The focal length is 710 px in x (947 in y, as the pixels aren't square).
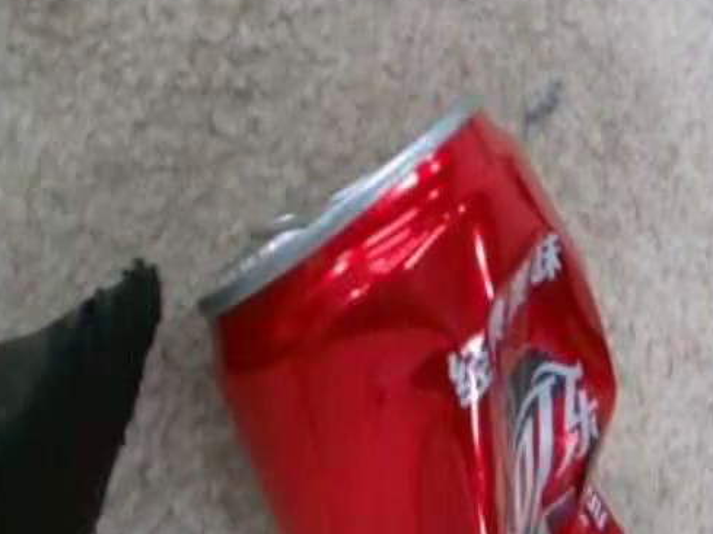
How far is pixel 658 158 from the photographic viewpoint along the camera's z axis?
0.653 ft

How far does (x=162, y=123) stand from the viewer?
0.132 m

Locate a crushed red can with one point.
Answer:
[449, 441]

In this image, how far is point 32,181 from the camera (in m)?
0.121

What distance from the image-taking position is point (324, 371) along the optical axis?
0.110m

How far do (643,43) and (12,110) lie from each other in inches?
6.34

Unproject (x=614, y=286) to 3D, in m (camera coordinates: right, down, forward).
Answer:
(0.070, 0.004, 0.187)

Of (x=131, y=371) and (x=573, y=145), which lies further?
(x=573, y=145)

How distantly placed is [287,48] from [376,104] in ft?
0.070

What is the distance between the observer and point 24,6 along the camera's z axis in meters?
0.122

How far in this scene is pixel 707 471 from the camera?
0.201m

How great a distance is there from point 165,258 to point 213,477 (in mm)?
31

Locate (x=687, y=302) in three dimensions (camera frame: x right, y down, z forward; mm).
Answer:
(97, 8, 202)

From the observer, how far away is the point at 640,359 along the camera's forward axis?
19.1 cm

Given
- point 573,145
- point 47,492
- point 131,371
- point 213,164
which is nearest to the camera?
point 47,492

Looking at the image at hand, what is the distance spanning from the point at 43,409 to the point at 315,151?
0.073 m

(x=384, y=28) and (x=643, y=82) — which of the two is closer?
(x=384, y=28)

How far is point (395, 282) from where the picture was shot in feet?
0.354
